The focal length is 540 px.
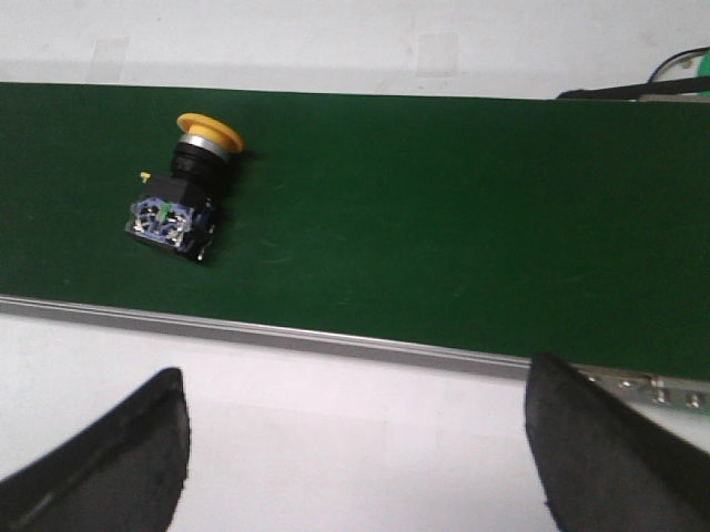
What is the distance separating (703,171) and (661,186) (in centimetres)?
2.3

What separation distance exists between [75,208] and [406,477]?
0.26 metres

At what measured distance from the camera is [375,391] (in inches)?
13.43

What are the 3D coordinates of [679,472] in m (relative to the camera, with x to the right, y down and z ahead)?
(0.042, 0.028, 0.071)

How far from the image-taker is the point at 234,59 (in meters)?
0.45

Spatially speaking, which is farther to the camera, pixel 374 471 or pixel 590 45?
pixel 590 45

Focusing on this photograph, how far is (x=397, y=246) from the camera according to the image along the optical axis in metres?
0.30

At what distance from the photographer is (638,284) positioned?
0.27 metres

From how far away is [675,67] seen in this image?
0.38 meters

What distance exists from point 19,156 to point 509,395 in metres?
0.35

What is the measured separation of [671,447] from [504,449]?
0.26 meters

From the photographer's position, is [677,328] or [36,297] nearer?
[677,328]

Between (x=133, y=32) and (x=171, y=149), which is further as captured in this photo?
(x=133, y=32)

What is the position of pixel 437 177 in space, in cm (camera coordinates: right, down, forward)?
(4.9, -4.3, 30.9)

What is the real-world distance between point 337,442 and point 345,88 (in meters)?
0.26

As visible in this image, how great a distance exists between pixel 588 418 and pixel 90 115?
14.32 inches

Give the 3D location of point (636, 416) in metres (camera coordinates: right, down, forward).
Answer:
(0.045, 0.026, 0.087)

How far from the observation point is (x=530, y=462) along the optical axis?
315mm

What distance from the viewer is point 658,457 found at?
0.245 feet

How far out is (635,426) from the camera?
0.274 ft

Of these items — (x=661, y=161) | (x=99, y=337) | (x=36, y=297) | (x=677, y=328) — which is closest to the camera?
(x=677, y=328)

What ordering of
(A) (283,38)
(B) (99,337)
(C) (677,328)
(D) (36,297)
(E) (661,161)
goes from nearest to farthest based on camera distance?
(C) (677,328), (E) (661,161), (D) (36,297), (B) (99,337), (A) (283,38)

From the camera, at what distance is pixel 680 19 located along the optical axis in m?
0.40
